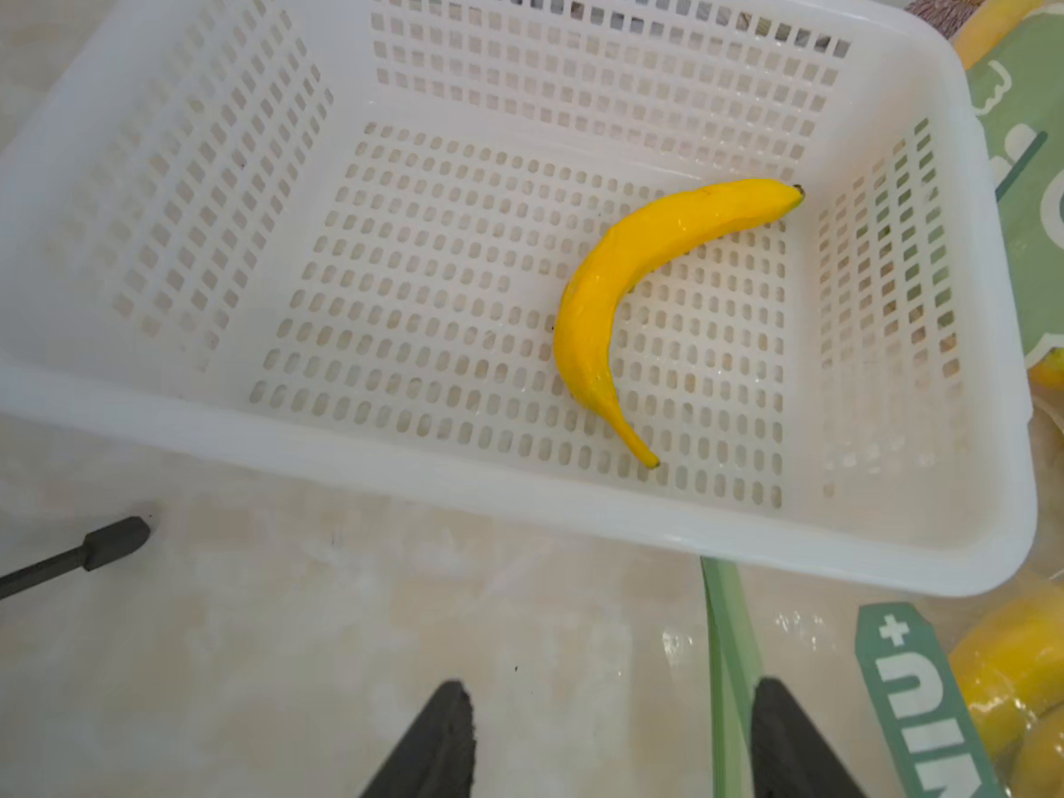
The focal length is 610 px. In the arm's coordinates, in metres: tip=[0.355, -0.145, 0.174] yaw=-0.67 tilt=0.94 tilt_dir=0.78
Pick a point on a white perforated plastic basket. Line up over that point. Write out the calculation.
White perforated plastic basket: pixel (410, 473)
Where the gripper would land: (545, 704)
Offset right in the picture ≈ -0.048 m
Offset up in the picture ≈ 0.058 m
Picture right, in the arm's axes = (cos(yaw), sin(yaw)) = (cos(-0.67), sin(-0.67)) = (0.784, -0.621)
Picture up, in the arm's axes = (-sin(yaw), cos(yaw)) = (0.621, 0.784)
Move = offset right × picture right + offset up × picture up = -0.048 × (0.784, -0.621) + 0.058 × (0.621, 0.784) = (-0.002, 0.075) m
Goal = tip + move = (0.355, -0.145) + (-0.002, 0.075) = (0.353, -0.070) m
Length of the move = √((-0.002)² + 0.075²) = 0.075 m
Lined up before moving (within 0.02 m)? 0.075 ≥ 0.02, so no
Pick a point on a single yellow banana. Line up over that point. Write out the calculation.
Single yellow banana: pixel (597, 302)
Where the gripper would land: (545, 704)
Offset right in the picture ≈ 0.015 m
Offset up in the picture ≈ 0.160 m
Picture right, in the arm's axes = (cos(yaw), sin(yaw)) = (cos(-0.67), sin(-0.67)) = (0.784, -0.621)
Picture up, in the arm's axes = (-sin(yaw), cos(yaw)) = (0.621, 0.784)
Move = offset right × picture right + offset up × picture up = 0.015 × (0.784, -0.621) + 0.160 × (0.621, 0.784) = (0.111, 0.116) m
Goal = tip + move = (0.355, -0.145) + (0.111, 0.116) = (0.466, -0.029) m
Length of the move = √(0.111² + 0.116²) = 0.161 m
Lined up before moving (within 0.02 m)? 0.161 ≥ 0.02, so no
